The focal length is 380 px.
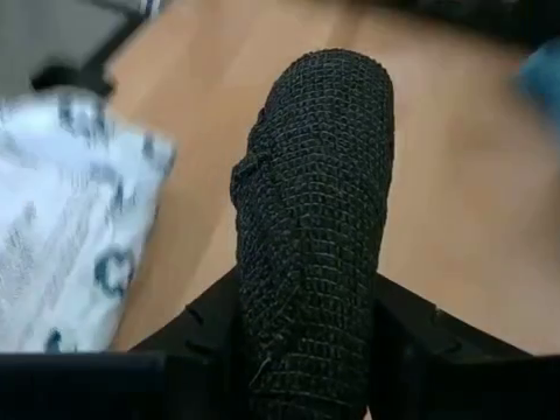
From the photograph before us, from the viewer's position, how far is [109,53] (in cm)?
31.1

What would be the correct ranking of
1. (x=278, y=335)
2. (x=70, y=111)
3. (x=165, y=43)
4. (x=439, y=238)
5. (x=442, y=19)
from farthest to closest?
(x=442, y=19) → (x=165, y=43) → (x=439, y=238) → (x=70, y=111) → (x=278, y=335)

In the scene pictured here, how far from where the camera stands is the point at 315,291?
0.230ft

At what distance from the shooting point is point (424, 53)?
370 millimetres

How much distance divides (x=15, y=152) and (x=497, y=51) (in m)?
0.424

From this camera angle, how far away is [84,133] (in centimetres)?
19.2

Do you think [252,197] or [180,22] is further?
[180,22]

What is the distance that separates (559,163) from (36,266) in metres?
0.366

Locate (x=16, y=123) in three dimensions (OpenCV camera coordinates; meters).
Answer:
(-0.135, -0.045, 0.185)

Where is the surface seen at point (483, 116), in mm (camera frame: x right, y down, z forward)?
(173, -80, 331)

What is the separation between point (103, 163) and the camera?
0.188 m

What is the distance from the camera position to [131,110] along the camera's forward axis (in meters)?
0.280

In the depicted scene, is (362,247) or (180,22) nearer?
(362,247)

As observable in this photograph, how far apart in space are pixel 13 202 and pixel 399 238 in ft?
0.720

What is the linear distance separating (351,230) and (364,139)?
0.071 feet

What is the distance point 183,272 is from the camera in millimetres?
218

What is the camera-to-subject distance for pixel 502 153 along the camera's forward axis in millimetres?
309

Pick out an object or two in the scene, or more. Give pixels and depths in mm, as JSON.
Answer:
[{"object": "black bar", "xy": [315, 222], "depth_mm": 75}]
